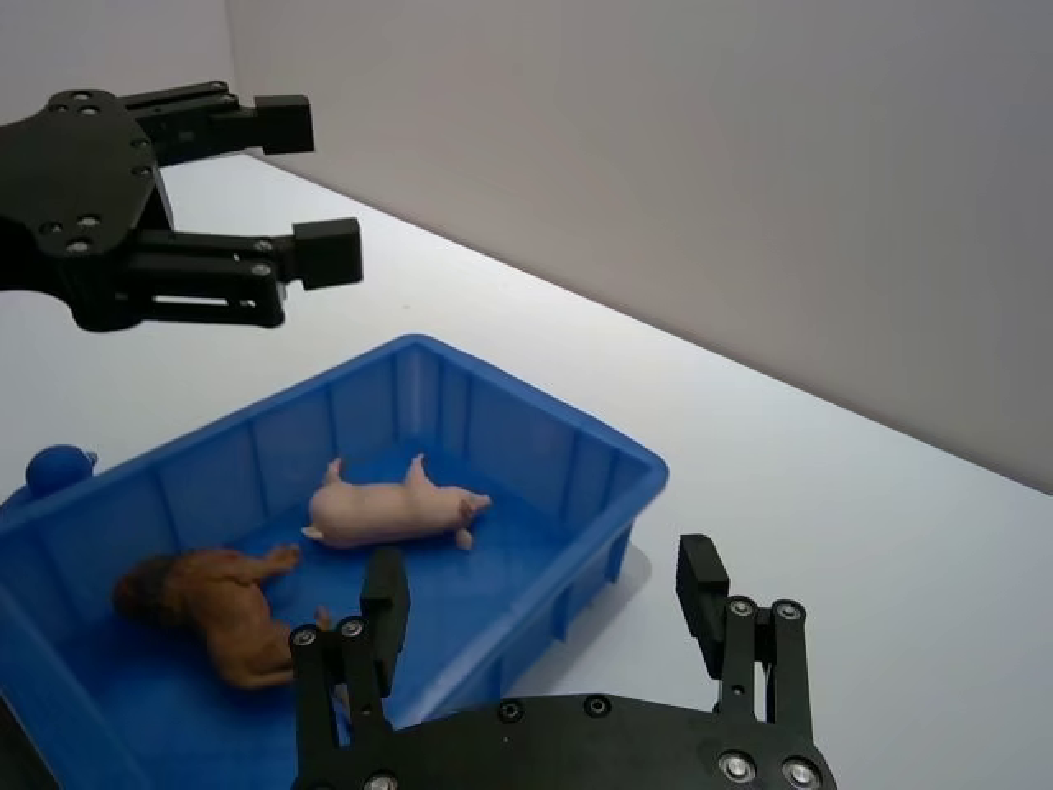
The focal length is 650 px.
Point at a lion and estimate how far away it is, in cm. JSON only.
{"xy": [216, 599], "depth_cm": 26.6}
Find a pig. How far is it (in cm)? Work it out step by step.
Location: (394, 507)
Edge pixels: (310, 501), (491, 501)
Size in the image = 491 − 310 = 181 px
Actual size ≈ 9.6 cm
Depth = focal length × actual size / size in the image = 650 × 9.6 / 181 = 34.5 cm
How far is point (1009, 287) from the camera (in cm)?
42.5
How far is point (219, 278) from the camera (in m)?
0.17
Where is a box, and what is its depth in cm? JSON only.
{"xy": [543, 422], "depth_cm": 34.8}
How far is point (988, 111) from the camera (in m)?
0.40
